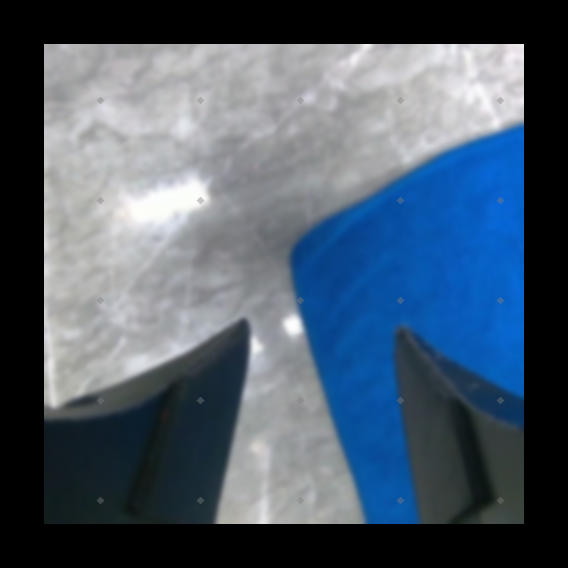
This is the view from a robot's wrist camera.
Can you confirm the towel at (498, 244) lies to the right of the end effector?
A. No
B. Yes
B

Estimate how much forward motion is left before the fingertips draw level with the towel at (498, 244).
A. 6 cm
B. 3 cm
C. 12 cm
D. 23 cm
C

